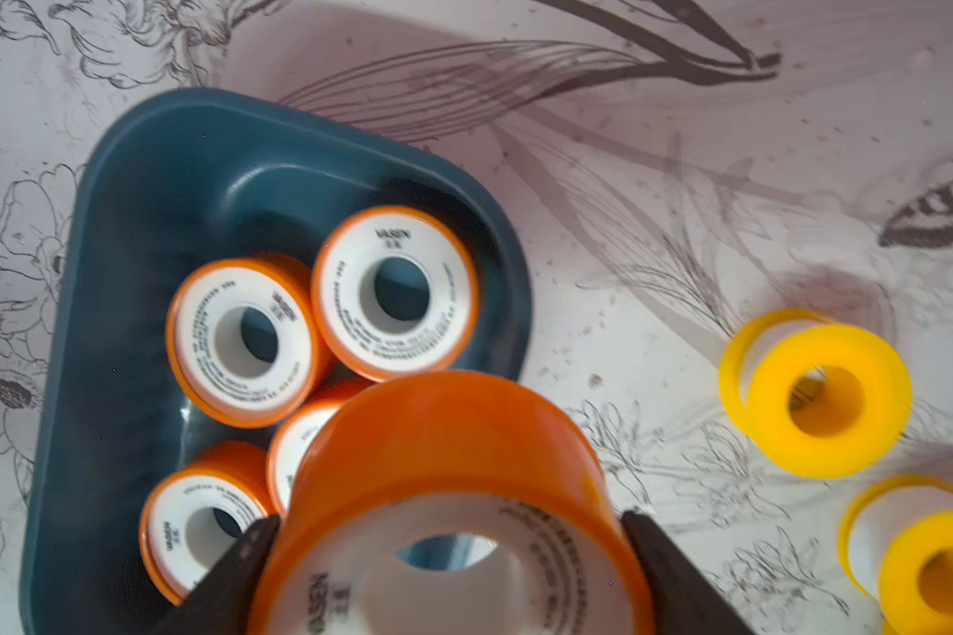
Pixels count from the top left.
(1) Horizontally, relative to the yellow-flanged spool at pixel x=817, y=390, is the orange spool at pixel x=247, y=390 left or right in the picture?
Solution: left
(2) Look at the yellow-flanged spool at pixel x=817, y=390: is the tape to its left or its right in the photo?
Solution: left
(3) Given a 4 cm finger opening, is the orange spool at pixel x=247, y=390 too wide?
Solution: yes
